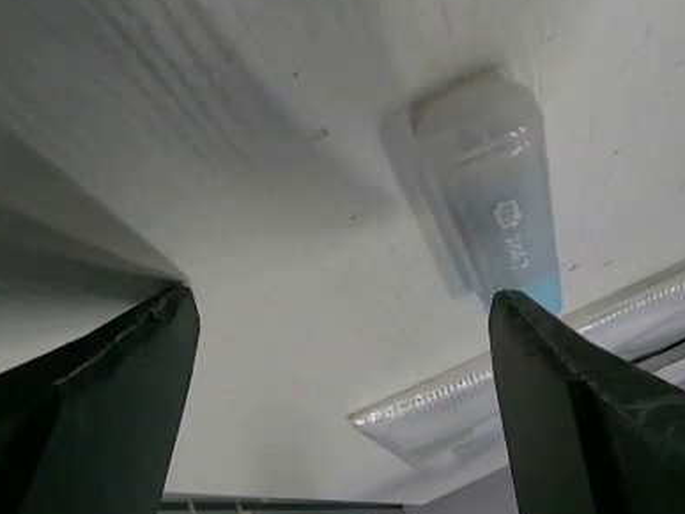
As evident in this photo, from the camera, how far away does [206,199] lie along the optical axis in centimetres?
12.6

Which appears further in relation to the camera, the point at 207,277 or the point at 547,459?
the point at 207,277

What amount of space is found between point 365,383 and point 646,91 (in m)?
0.158

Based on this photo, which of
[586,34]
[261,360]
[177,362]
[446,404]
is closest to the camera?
[586,34]

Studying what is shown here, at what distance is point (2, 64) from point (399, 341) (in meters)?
0.175

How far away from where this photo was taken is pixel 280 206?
5.40 inches

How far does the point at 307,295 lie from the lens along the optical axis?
7.08 inches

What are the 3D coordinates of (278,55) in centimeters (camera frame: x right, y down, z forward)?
(-0.9, -3.0, 10.1)

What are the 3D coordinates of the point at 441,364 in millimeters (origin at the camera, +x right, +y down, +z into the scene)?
(41, 44, 290)

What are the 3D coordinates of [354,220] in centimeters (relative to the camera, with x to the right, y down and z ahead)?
(0.3, -0.8, 15.4)

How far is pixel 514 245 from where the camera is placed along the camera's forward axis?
16.4 cm

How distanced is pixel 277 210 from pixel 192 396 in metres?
0.095

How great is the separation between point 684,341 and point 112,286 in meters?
0.409

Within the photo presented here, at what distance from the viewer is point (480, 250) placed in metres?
0.166

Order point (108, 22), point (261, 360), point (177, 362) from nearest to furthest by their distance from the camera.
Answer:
point (108, 22) → point (177, 362) → point (261, 360)

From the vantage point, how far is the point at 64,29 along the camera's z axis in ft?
0.275

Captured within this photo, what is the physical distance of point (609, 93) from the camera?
0.146 meters

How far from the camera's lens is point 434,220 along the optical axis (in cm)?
16.8

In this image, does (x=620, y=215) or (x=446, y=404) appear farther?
(x=446, y=404)

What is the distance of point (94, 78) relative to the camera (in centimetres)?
9.2

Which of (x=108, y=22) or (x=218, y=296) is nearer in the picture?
(x=108, y=22)

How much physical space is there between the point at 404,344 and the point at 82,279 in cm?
13.5
